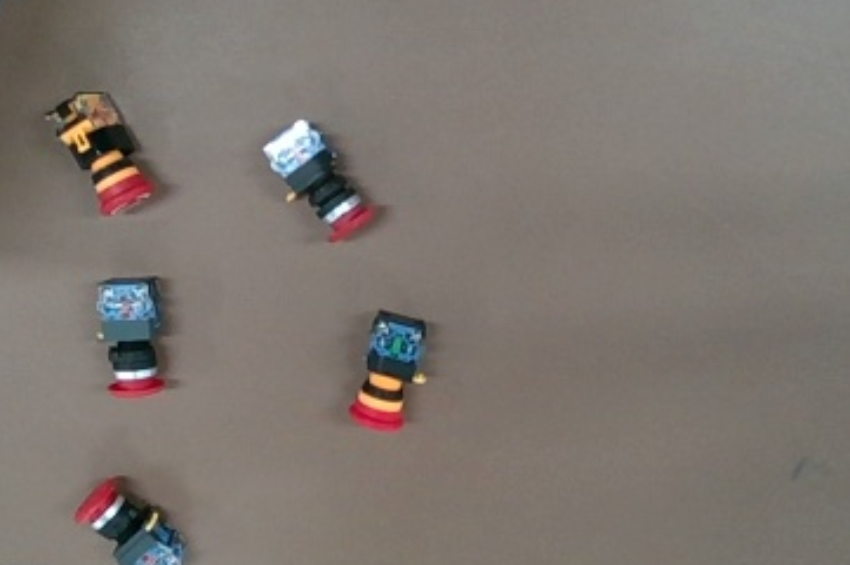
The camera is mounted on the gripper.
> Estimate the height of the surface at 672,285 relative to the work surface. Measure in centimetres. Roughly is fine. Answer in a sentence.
Relative to the work surface, the height of the surface at 672,285 is 0 cm.
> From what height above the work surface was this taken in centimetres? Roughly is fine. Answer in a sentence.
The lens's height over the work surface is 61 cm.
